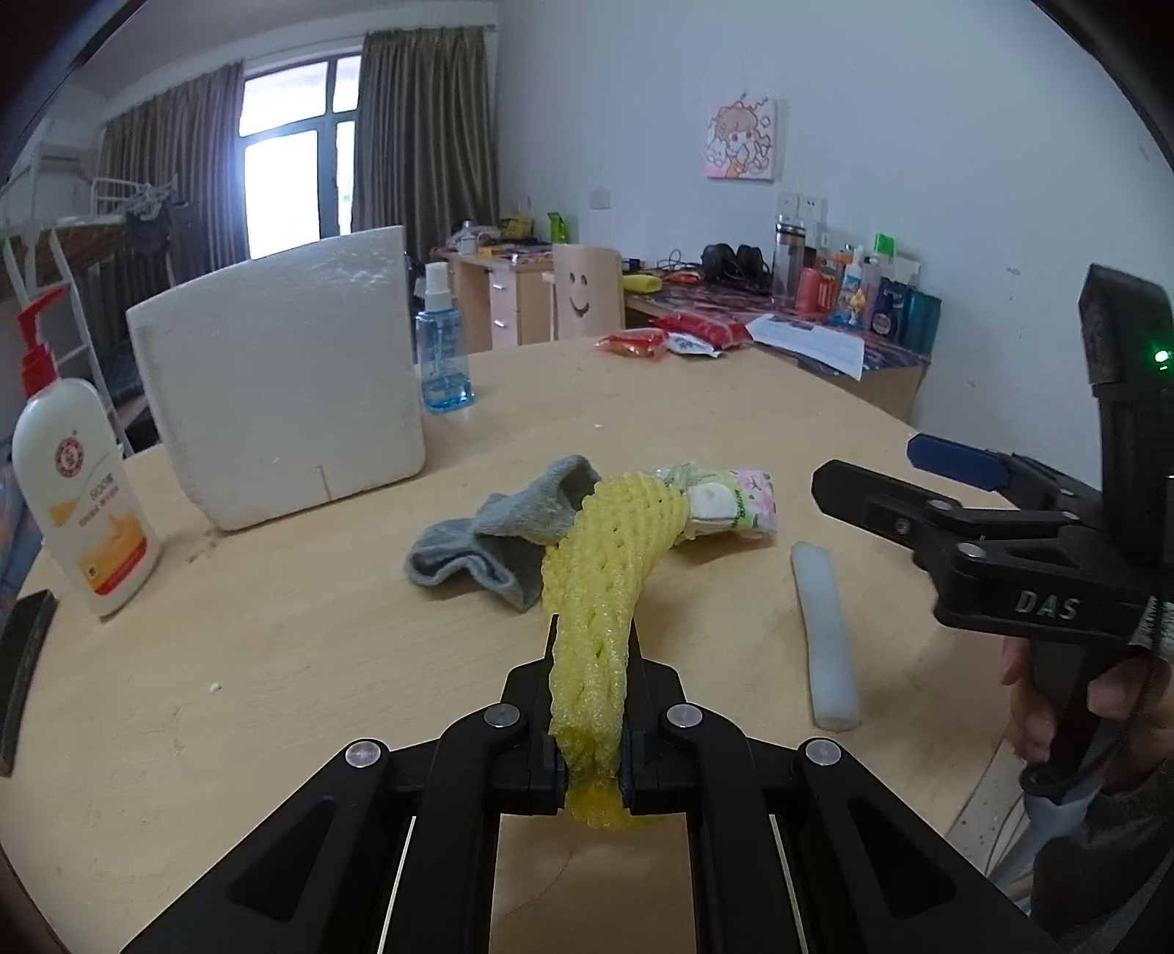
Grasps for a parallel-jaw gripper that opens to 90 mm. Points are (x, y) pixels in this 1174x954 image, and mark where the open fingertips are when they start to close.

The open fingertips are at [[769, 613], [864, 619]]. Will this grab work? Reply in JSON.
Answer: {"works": true}

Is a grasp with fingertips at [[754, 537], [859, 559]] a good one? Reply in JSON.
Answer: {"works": false, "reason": "slips"}

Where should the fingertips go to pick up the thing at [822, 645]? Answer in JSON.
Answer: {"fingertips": [[779, 624], [859, 632]]}

